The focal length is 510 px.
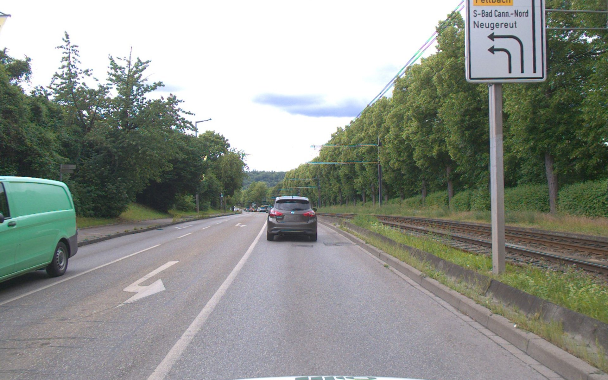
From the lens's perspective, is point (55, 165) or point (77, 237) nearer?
point (77, 237)

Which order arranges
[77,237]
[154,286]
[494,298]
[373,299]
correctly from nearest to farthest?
[494,298]
[373,299]
[154,286]
[77,237]

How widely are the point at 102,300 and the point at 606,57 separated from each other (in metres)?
19.1

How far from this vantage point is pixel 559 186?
86.6 feet

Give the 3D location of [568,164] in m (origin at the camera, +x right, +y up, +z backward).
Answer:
(13.02, 1.05, -25.68)

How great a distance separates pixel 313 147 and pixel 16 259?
2114 inches

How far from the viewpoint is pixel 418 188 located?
177 ft

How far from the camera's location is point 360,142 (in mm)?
71423

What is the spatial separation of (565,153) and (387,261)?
56.3ft

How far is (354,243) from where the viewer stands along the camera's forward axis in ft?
56.7

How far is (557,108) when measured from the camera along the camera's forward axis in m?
25.3

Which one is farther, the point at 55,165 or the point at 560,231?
the point at 55,165

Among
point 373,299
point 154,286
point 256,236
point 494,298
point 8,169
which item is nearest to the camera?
point 494,298

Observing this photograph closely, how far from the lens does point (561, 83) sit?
24.5 m

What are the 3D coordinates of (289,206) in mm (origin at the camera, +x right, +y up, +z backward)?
(-656, -626, -17217)

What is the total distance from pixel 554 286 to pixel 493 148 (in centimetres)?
2901

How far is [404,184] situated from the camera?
56863 mm

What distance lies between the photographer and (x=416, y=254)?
1161 cm

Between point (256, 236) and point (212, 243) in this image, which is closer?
point (212, 243)

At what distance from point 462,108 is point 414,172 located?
60.3 feet

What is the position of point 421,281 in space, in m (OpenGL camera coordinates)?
(2.02, -1.62, -9.20)

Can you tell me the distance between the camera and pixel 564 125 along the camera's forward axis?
82.8ft

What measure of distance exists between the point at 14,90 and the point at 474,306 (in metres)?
23.8
